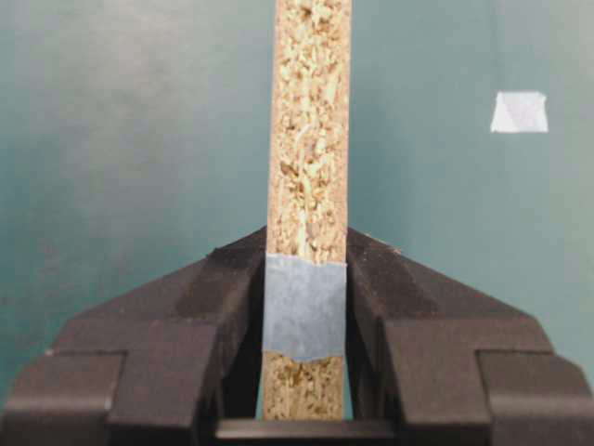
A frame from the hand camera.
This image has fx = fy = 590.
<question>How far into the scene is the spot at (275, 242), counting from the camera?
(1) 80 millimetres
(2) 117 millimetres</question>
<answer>(2) 117 millimetres</answer>
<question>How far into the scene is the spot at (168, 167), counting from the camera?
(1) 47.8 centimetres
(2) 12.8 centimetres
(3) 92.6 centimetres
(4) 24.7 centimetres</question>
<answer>(4) 24.7 centimetres</answer>
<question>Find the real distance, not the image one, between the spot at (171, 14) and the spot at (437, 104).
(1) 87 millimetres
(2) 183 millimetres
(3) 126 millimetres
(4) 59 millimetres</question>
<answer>(3) 126 millimetres</answer>
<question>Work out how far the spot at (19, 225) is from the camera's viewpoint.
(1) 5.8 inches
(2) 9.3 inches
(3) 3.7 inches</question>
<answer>(2) 9.3 inches</answer>
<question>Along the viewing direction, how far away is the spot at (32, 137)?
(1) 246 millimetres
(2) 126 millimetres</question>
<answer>(1) 246 millimetres</answer>
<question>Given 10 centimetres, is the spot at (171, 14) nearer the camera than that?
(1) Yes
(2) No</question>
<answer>(2) No</answer>
